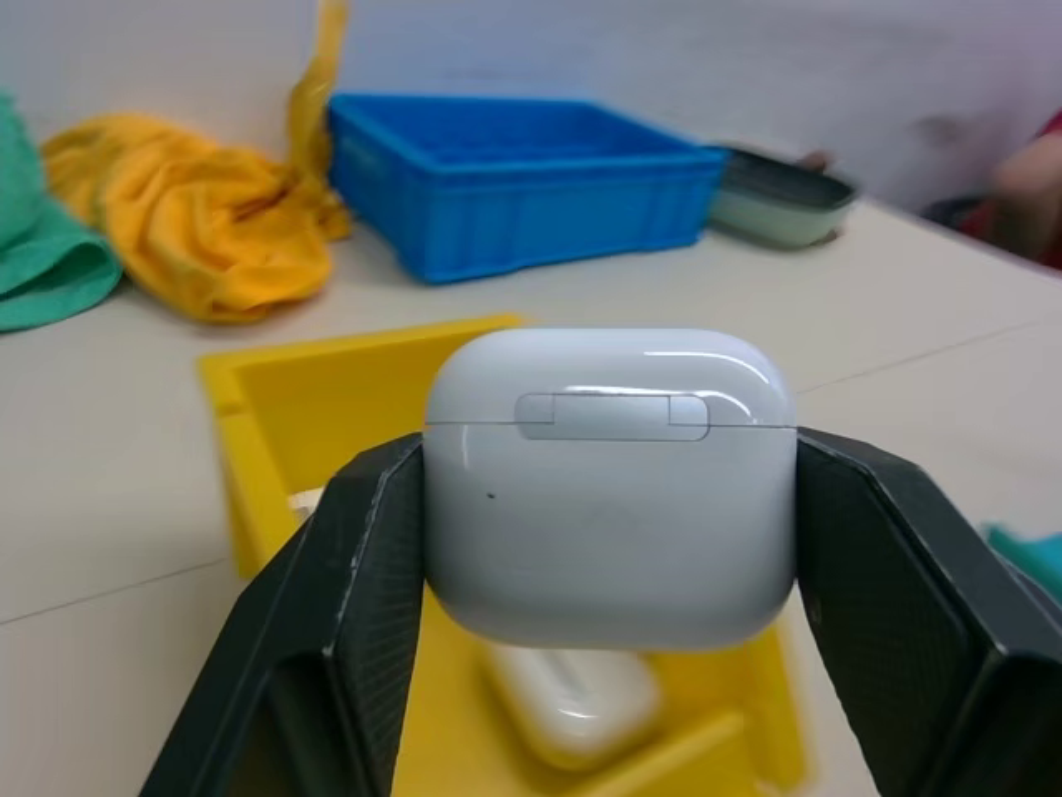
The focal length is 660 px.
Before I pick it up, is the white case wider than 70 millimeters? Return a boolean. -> False
